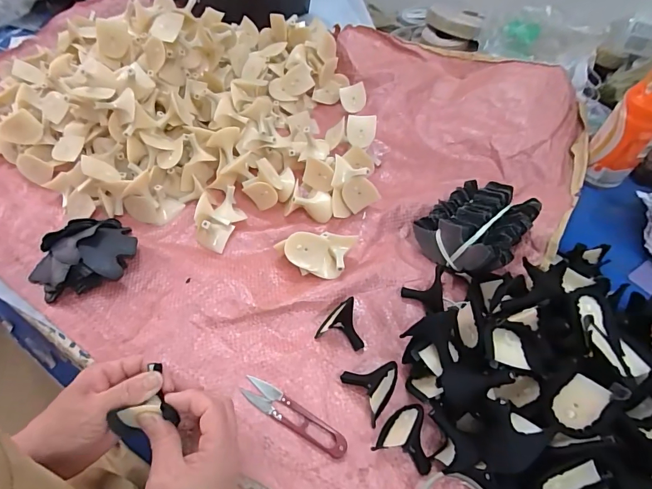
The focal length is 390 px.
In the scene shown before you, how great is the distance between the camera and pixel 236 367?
1.349 feet

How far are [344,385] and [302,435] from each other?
0.214 ft

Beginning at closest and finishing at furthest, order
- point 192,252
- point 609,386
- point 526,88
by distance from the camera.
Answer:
point 609,386, point 192,252, point 526,88

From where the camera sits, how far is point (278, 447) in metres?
0.368

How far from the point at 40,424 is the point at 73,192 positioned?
33.5 centimetres

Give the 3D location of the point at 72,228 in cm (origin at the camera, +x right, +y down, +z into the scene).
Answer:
(-31.0, -2.0, 45.3)

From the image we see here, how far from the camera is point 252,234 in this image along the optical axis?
0.519 meters

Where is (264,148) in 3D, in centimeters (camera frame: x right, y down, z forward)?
(-9.2, -13.9, 56.4)

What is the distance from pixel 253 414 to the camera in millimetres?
387

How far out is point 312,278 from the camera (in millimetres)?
478

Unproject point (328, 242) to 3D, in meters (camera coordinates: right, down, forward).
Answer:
(0.002, -0.002, 0.462)

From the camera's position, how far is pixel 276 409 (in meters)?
0.388

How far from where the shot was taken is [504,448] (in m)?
0.333

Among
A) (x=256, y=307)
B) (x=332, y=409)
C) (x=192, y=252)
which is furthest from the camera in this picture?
(x=192, y=252)

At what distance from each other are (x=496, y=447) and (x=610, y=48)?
0.777m

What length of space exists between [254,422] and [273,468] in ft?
0.148

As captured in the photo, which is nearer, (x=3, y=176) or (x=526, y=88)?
(x=3, y=176)

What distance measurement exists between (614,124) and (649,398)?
0.375 metres

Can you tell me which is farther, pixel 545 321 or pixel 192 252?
pixel 192 252

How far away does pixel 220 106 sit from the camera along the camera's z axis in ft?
1.831

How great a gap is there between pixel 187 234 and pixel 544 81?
1.932 feet

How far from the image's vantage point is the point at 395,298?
47.6 cm
